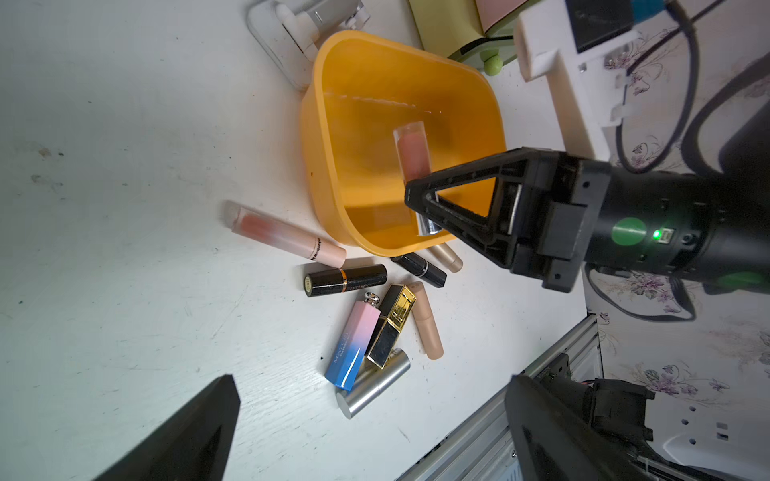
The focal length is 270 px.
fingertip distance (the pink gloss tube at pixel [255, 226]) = 15.0 centimeters
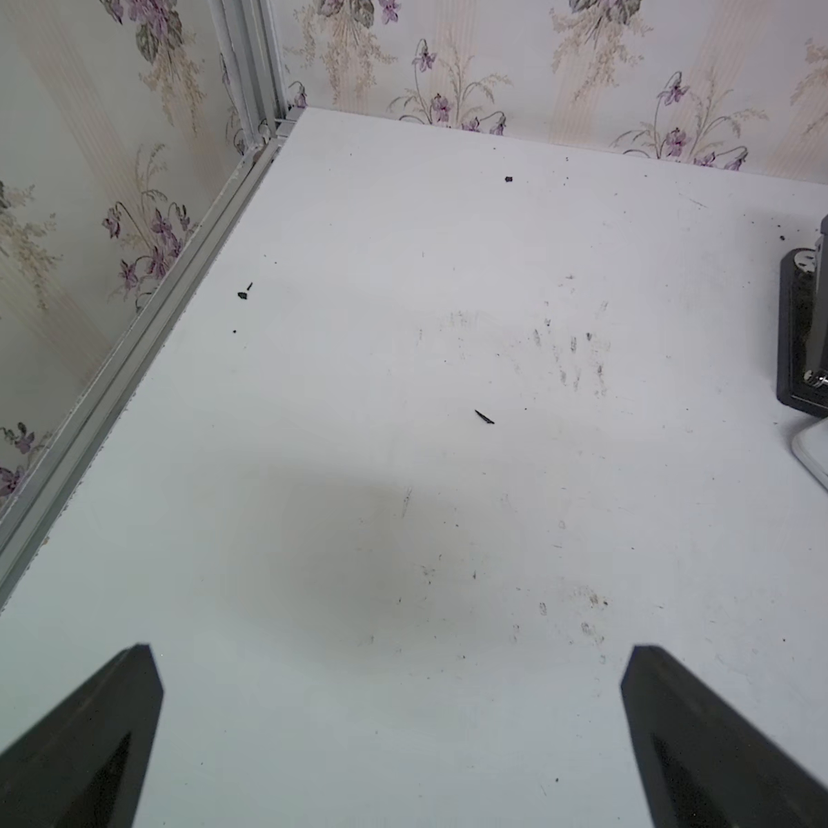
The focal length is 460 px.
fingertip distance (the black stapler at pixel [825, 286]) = 36.8 centimeters
